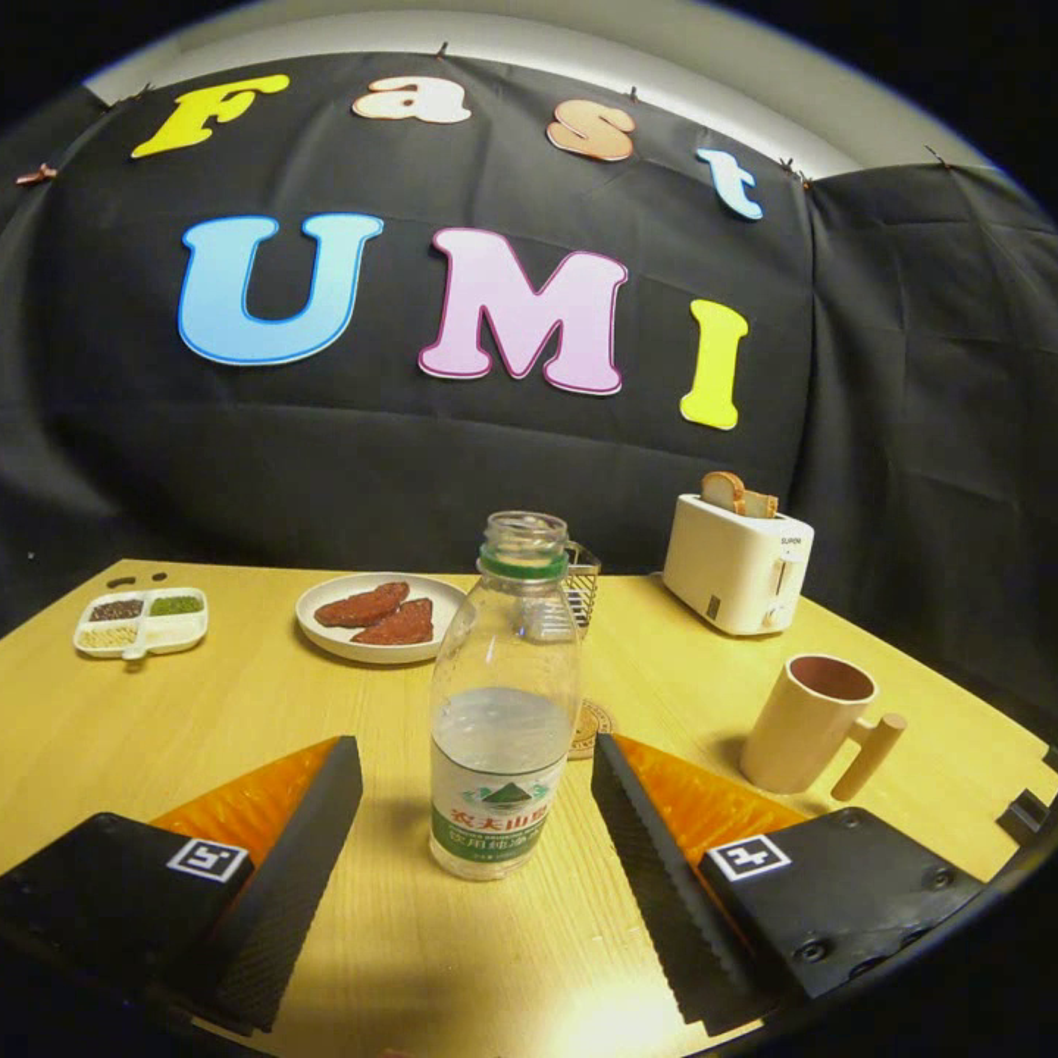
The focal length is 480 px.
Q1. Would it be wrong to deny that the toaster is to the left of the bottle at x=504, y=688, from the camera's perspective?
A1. no

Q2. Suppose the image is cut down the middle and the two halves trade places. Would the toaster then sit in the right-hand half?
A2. no

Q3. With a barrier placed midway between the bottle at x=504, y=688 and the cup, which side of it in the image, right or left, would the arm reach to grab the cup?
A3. right

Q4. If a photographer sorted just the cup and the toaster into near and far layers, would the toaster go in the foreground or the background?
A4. the background

